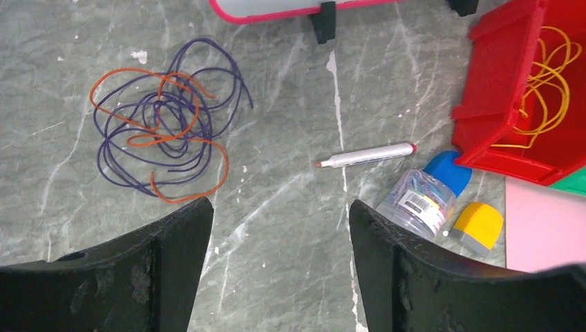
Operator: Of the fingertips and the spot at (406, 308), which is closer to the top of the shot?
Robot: The fingertips are nearer the top of the shot than the spot at (406, 308).
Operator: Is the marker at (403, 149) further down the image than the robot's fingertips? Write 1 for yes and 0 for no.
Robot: 0.
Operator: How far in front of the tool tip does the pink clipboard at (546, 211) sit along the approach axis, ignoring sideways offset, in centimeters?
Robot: 11.3 cm along the approach axis.
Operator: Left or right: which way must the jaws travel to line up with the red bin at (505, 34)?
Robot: Right, as far as I can tell.
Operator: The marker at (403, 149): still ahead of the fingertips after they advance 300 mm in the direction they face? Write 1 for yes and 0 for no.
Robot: 0
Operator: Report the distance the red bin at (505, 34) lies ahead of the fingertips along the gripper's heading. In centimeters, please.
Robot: About 20.1 cm, forward only.
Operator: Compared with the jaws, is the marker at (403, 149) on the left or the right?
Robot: That's right.
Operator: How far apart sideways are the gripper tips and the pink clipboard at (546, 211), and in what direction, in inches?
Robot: Roughly 12.7 in to the right.
